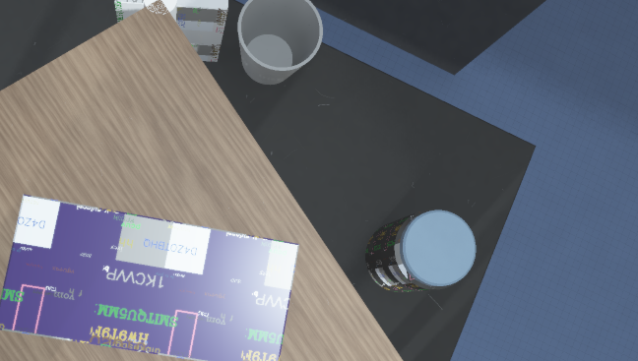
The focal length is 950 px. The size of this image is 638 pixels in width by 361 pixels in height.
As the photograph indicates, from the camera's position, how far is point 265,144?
0.970 m

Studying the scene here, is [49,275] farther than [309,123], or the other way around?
[309,123]

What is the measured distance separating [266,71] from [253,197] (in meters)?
0.365

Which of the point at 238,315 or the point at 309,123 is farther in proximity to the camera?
the point at 309,123

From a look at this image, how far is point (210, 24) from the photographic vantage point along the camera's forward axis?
0.845 metres

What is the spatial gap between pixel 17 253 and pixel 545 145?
4.645 ft

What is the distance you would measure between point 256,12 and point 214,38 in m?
0.053

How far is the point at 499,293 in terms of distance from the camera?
1.688 meters

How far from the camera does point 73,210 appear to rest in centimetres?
45.0

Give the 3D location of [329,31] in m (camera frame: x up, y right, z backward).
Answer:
(0.266, 0.019, -1.703)

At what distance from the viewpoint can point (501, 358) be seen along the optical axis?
5.489 ft

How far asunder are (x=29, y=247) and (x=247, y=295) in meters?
0.104

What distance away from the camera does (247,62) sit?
0.912 meters

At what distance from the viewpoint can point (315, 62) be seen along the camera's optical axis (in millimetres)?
990

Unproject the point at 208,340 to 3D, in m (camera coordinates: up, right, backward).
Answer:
(-0.076, -0.053, -0.452)

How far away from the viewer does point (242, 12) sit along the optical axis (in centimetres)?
87.5
